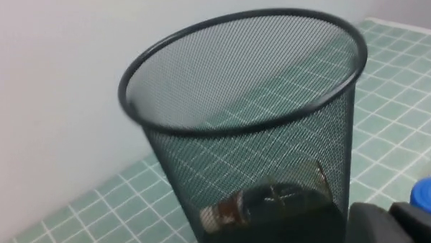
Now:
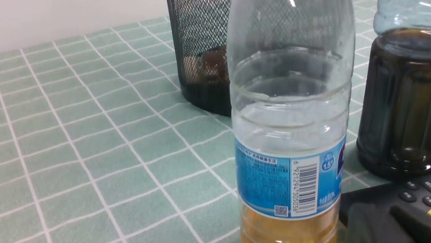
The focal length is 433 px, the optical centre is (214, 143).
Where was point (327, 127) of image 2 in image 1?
out of view
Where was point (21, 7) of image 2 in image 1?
[34, 200]
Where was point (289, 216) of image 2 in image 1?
out of view
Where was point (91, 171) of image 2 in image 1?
out of view
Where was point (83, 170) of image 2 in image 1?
out of view
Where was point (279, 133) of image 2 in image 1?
out of view
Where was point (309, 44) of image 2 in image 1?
out of view
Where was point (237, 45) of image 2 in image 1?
out of view
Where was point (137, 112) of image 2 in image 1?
out of view
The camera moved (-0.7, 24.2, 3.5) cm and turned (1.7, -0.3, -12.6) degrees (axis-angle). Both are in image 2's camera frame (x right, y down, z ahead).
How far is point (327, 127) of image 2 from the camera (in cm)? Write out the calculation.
Match in image 1: out of view, so can't triangulate
Depth ≈ 21.6 cm
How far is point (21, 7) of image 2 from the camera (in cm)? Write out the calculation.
Match in image 1: (34, 200)
Lens distortion: small
Without the rotation = (34, 200) rotated by (-1.7, 0.3, 12.6) degrees = (27, 172)
Disparity in y = 172 − 7 = 165 px
Pixels from centre = 172 − 143 = 29 px
Depth = (focal length × move down − pixels from centre × move ahead) / disparity = (433 × 24.2 − 29 × 3.5) / 165 = (10478.6 − 101.5) / 165 = 10377.1 / 165 = 62.9 cm
